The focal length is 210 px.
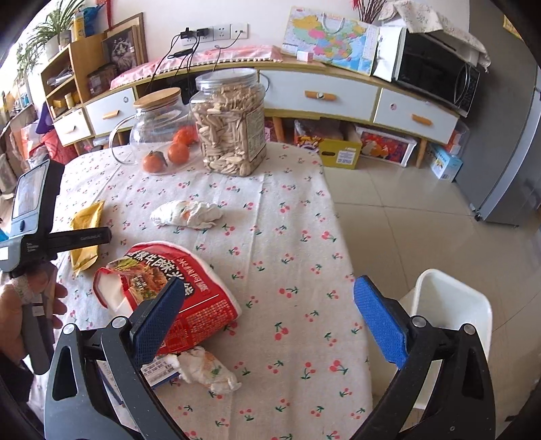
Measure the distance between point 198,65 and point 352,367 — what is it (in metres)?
0.951

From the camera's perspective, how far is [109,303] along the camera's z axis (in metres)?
0.116

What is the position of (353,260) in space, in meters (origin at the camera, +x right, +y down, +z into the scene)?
(0.243, 0.115, 0.570)

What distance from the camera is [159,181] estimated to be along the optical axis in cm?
30.1

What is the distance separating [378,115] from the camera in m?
0.707

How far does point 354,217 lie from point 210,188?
0.536 metres

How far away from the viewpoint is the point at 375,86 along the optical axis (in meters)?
0.611

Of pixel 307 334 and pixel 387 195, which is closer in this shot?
pixel 307 334

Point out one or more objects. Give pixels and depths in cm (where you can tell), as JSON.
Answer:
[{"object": "printed paper", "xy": [159, 367], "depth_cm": 12.4}, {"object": "crumpled white tissue", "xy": [186, 213], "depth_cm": 22.6}, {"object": "red noodle cup", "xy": [204, 309], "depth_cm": 14.7}, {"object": "white trash bin", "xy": [453, 325]}, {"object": "low cabinet", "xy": [318, 98], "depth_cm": 69.0}]

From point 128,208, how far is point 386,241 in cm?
69.8

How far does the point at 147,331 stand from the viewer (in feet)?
0.213

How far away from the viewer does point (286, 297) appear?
194mm

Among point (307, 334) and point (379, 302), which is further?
point (307, 334)

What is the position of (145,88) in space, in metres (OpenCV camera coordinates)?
(-0.560, -0.590, 0.666)

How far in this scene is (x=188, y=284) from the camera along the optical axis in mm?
155

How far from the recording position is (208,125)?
251 mm

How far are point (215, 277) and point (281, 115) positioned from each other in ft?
2.496

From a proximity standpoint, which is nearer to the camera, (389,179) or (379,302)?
(379,302)
